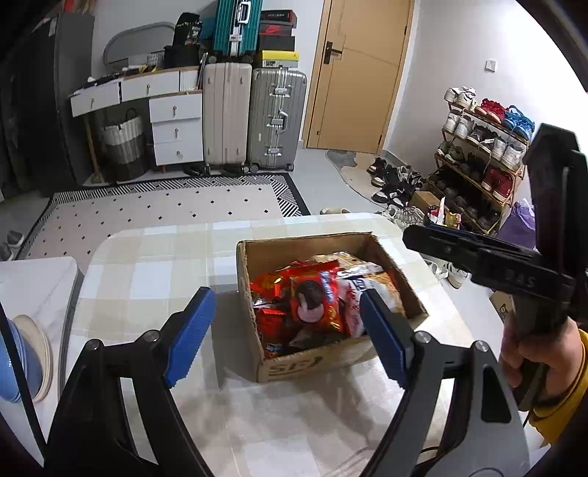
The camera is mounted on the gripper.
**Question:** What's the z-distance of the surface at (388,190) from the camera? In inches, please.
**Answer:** The surface at (388,190) sits about 65.4 inches away.

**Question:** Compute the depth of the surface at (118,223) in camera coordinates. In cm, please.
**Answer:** Roughly 108.2 centimeters.

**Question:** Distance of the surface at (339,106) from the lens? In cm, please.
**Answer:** Approximately 206.6 centimeters.

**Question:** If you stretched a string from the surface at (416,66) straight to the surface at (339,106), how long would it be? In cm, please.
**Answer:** Roughly 116.1 centimeters in a straight line.

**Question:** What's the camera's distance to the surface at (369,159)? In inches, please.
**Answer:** Looks like 91.5 inches.

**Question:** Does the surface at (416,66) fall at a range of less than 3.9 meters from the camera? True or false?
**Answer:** True.

